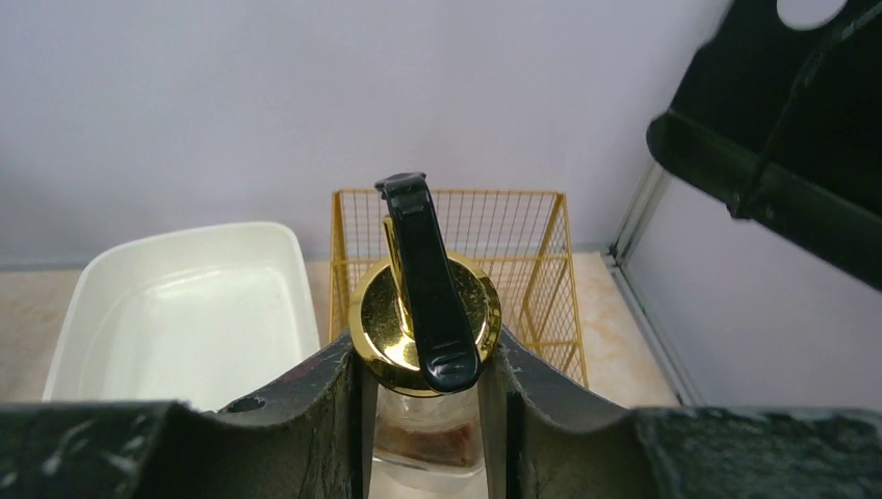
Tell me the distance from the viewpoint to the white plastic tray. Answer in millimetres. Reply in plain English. Roughly 632 millimeters.
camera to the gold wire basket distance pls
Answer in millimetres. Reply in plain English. Maybe 789 millimeters.
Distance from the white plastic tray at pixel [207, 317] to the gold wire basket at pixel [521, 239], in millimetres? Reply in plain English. Somewhere around 509 millimeters.
